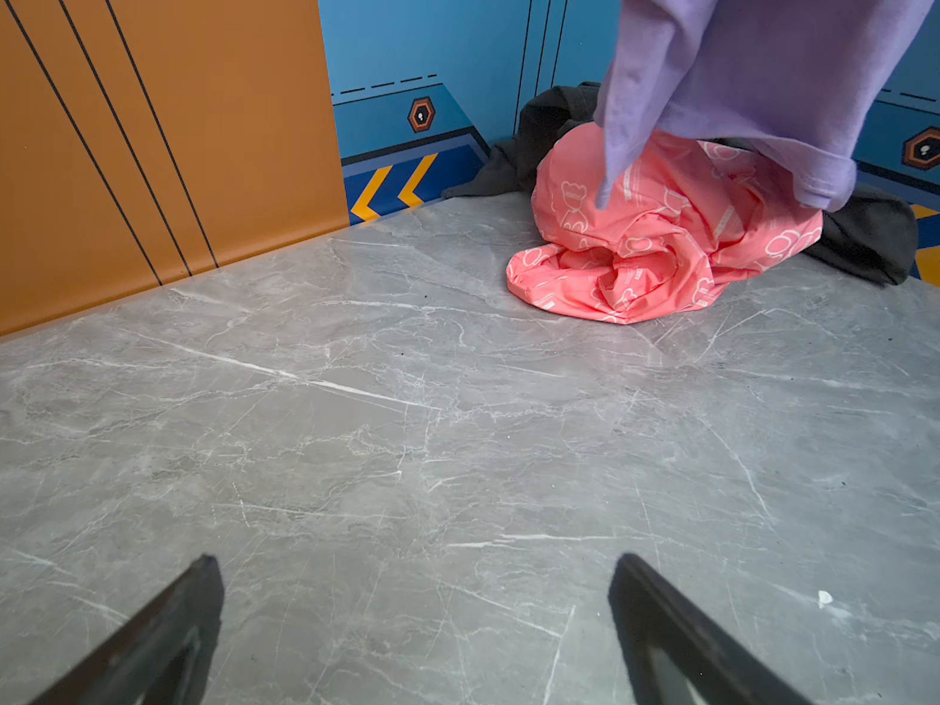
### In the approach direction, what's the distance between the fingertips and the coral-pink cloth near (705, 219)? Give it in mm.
319 mm more.

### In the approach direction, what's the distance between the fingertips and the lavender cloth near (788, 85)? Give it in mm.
296 mm more.

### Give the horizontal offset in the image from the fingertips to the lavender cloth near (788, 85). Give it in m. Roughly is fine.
Best guess: 0.29 m right.

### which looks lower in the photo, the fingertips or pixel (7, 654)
Pixel (7, 654) is lower in the photo.

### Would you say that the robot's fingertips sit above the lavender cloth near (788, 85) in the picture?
No.

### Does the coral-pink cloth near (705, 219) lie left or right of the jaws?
Right, judging by the image.

